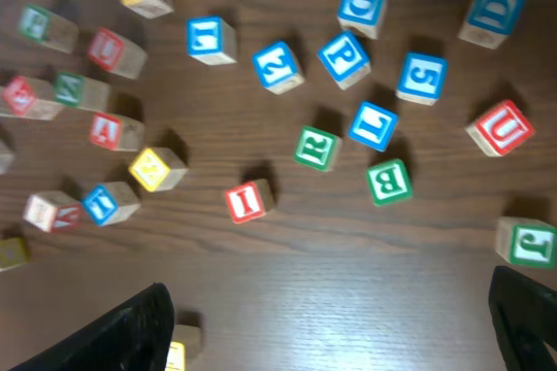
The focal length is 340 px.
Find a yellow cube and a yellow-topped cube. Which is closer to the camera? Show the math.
Yellow cube: pixel (10, 256), depth ≈ 35.8 cm
Yellow-topped cube: pixel (157, 169), depth ≈ 29.9 cm
Comparison: 29.9 < 35.8
Closer to the camera: yellow-topped cube
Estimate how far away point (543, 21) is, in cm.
25.6
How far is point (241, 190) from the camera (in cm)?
28.3
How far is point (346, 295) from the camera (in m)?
0.30
